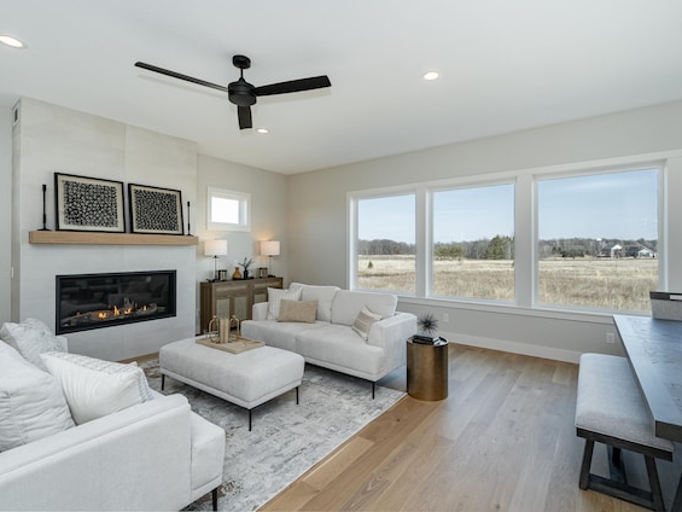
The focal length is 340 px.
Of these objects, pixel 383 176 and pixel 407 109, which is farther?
pixel 383 176

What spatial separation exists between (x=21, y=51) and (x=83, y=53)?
475 millimetres

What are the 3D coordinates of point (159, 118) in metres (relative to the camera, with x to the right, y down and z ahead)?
(-2.15, -1.63, 3.98)

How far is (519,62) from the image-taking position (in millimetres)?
2757

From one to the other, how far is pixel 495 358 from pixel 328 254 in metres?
3.29

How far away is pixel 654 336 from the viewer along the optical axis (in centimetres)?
224

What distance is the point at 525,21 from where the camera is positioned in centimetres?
227

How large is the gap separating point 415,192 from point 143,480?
4770mm

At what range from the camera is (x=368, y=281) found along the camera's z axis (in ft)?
19.6

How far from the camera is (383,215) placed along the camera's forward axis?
5799 millimetres

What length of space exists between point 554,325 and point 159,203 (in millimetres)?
5269

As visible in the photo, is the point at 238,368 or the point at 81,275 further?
the point at 81,275

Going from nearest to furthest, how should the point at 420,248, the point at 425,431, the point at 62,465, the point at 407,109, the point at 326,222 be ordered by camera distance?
the point at 62,465 < the point at 425,431 < the point at 407,109 < the point at 420,248 < the point at 326,222

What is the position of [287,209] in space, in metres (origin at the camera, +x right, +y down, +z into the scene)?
(-1.10, -0.96, 6.92)

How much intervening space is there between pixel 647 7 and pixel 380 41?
5.58 feet

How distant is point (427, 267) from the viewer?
5.18 meters

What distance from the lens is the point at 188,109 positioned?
3690 mm

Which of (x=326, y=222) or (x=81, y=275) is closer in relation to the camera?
(x=81, y=275)

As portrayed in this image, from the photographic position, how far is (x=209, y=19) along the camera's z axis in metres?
2.27

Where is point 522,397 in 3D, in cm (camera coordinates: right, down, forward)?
(166, 130, 307)

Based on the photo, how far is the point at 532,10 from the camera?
217 cm

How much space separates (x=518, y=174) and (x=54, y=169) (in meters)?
5.47

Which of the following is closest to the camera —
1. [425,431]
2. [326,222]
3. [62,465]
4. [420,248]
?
[62,465]
